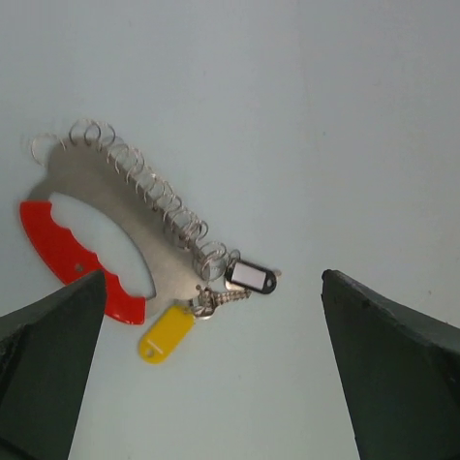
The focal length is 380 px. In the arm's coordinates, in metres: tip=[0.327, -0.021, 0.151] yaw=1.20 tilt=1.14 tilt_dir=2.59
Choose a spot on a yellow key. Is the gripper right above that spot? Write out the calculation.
Yellow key: pixel (162, 338)
Spot straight below the gripper: (147, 298)
Gap right in the image ≈ 0.012 m
Gap up in the image ≈ -0.028 m
Image right, in the arm's axes = (cos(yaw), sin(yaw)) = (cos(1.20), sin(1.20)) = (0.362, 0.932)
Image up, in the arm's axes = (-sin(yaw), cos(yaw)) = (-0.932, 0.362)
Move = gap right × image right + gap up × image up = 0.012 × (0.362, 0.932) + (-0.028) × (-0.932, 0.362) = (0.030, 0.001) m
Goal = tip + move = (0.327, -0.021) + (0.030, 0.001) = (0.357, -0.020) m
Distance to move = √(0.030² + 0.001²) = 0.030 m
Lined up (within 0.02 m)? 0.030 ≥ 0.02, so no
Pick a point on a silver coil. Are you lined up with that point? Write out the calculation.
Silver coil: pixel (186, 231)
Spot straight below the gripper: (147, 298)
Gap right in the image ≈ 0.028 m
Gap up in the image ≈ 0.052 m
Image right, in the arm's axes = (cos(yaw), sin(yaw)) = (cos(1.20), sin(1.20)) = (0.362, 0.932)
Image up, in the arm's axes = (-sin(yaw), cos(yaw)) = (-0.932, 0.362)
Move = gap right × image right + gap up × image up = 0.028 × (0.362, 0.932) + 0.052 × (-0.932, 0.362) = (-0.038, 0.045) m
Goal = tip + move = (0.327, -0.021) + (-0.038, 0.045) = (0.289, 0.024) m
Distance to move = √((-0.038)² + 0.045²) = 0.059 m
Lined up (within 0.02 m)? 0.059 ≥ 0.02, so no
